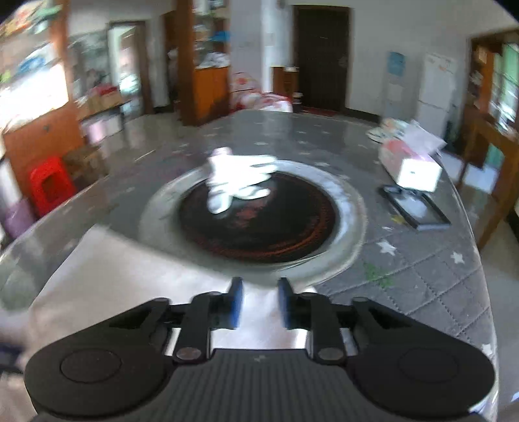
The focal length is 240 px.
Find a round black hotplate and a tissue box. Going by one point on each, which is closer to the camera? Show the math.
Round black hotplate: at (283, 226), depth ≈ 30.6 cm
Tissue box: at (413, 170), depth ≈ 35.6 cm
Depths: 30.6 < 35.6
Closer to the camera: round black hotplate
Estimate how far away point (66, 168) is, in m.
1.41
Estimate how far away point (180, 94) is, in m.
2.88
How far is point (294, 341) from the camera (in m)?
0.18
